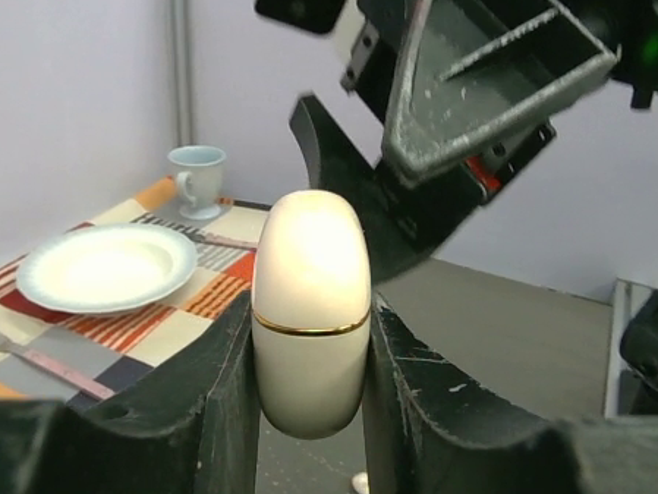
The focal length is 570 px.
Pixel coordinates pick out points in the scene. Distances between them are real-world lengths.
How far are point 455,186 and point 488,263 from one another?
644mm

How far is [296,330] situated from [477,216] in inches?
30.20

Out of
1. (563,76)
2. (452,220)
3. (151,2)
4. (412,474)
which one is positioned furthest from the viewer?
(151,2)

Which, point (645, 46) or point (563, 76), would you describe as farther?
point (645, 46)

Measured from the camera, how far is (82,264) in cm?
71.2

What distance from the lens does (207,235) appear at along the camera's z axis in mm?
835

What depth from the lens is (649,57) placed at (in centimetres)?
27.9

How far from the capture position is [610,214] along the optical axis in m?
0.755

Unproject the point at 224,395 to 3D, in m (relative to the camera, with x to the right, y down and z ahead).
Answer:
(-0.016, 0.022, 0.086)

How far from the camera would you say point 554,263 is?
32.02 inches

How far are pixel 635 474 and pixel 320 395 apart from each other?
2.95 inches

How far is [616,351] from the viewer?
65.5 cm

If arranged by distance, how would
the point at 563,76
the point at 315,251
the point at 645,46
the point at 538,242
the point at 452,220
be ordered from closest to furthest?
the point at 315,251 < the point at 563,76 < the point at 452,220 < the point at 645,46 < the point at 538,242

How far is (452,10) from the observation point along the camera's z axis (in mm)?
184

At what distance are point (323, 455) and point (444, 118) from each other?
16.06 inches

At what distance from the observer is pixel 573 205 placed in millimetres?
770

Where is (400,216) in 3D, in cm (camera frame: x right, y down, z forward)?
(3.2, -1.4, 25.9)

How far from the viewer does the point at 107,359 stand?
0.584 meters

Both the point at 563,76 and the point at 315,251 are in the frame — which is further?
the point at 563,76

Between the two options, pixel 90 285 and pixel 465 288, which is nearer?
pixel 90 285

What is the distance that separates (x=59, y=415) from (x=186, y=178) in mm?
821

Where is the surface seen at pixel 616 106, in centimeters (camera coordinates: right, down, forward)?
(34.8, -17.1, 69.9)

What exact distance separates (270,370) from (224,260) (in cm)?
68.5
